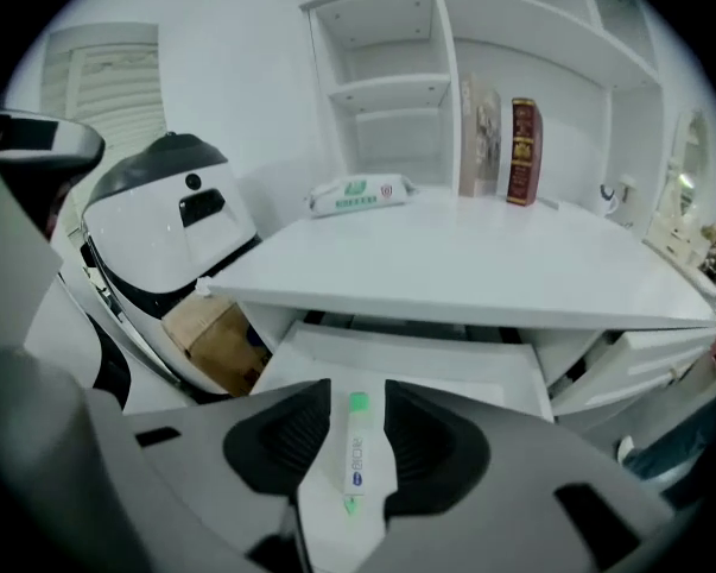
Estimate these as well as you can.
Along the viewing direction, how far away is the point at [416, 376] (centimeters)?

24.9 cm

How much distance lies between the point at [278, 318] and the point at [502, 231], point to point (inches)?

12.6 in

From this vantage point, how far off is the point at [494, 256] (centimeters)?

13.5 cm

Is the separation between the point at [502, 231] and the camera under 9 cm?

no

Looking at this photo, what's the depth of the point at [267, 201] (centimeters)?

76.3 cm

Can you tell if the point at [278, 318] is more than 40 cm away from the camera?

no

